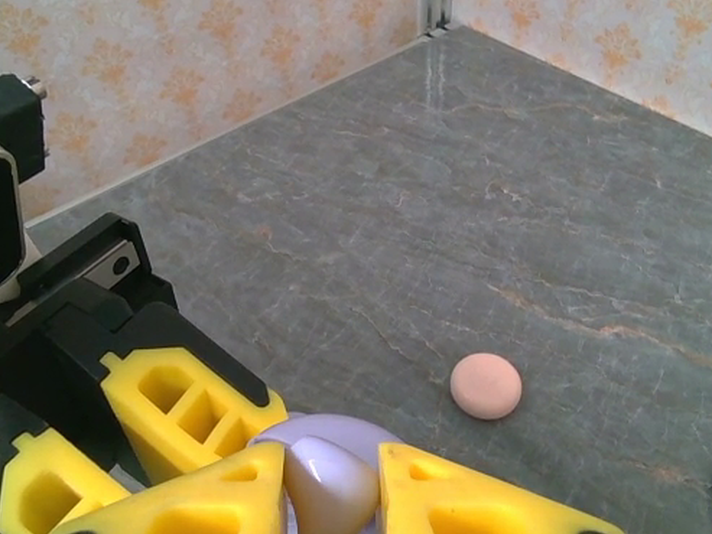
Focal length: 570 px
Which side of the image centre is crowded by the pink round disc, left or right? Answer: right
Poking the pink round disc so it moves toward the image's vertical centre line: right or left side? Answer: right
